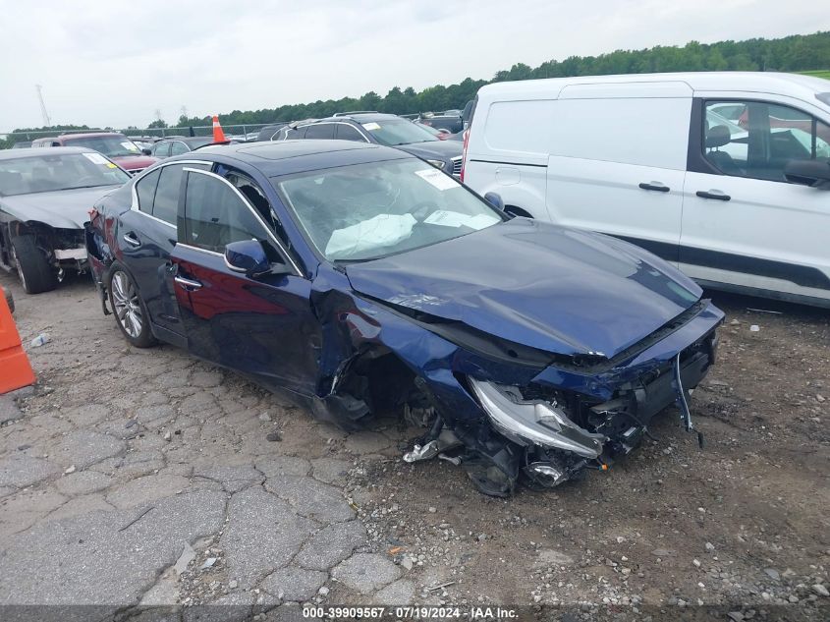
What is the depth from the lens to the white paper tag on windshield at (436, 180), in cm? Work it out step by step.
Edge pixels: (414, 173), (458, 185)
Physical size parallel to the image plane ≈ 31.5 cm
Size in the image = √((458 − 414)² + (185 − 173)²) = 46 px
Focal length ≈ 670 px
Depth = focal length × physical size / size in the image = 670 × 31.5 / 46 = 458.8 cm
